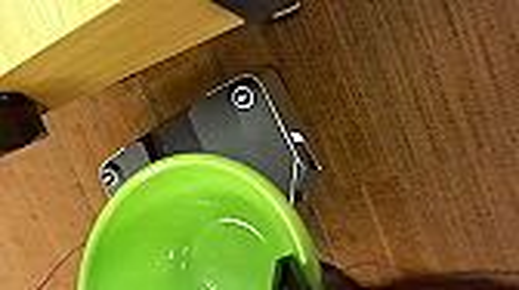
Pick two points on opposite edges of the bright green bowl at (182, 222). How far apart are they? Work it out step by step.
True size ~ 11.2 cm
Endpoints: (97, 222), (301, 222)
Size in pixels = 301 - 97 = 204 px
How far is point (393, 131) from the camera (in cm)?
85.4
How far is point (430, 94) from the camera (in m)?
0.80
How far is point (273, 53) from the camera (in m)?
0.91
